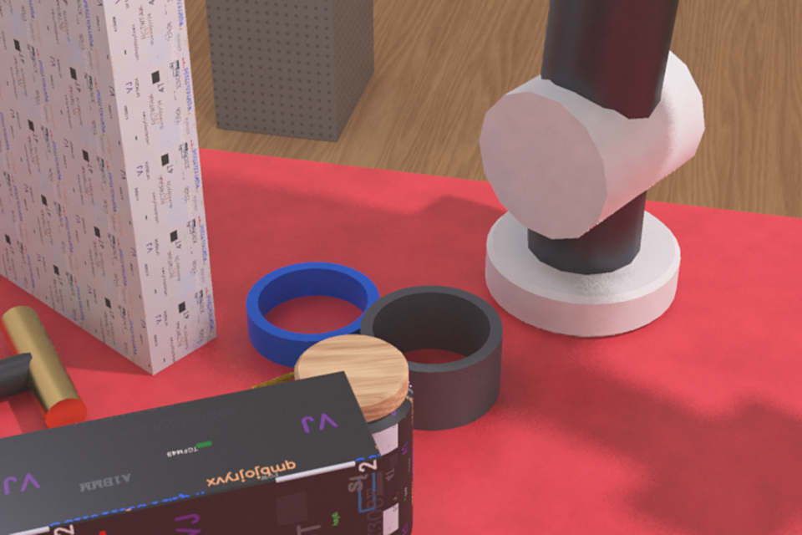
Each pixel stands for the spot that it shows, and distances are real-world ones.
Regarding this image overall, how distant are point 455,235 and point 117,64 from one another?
0.349m

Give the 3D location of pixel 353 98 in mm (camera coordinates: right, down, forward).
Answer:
(-104, -372, 3120)

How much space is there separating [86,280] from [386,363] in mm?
282

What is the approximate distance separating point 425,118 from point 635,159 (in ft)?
7.273

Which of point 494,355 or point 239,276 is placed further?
point 239,276

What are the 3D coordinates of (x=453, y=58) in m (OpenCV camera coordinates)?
(0.123, -0.494, 3.353)

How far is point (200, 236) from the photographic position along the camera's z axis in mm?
931

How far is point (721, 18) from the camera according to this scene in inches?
138.76

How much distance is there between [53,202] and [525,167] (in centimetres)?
31.4

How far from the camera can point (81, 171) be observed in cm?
89.5

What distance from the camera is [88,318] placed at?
978 mm

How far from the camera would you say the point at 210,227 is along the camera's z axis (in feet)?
3.597

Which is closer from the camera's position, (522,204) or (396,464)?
(396,464)

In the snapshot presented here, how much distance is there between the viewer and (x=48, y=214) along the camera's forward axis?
95.1 centimetres

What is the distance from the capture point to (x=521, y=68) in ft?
10.849

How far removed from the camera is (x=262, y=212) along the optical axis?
1.113 metres

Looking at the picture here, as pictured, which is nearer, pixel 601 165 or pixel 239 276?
pixel 601 165

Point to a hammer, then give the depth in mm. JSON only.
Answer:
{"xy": [38, 369], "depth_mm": 915}
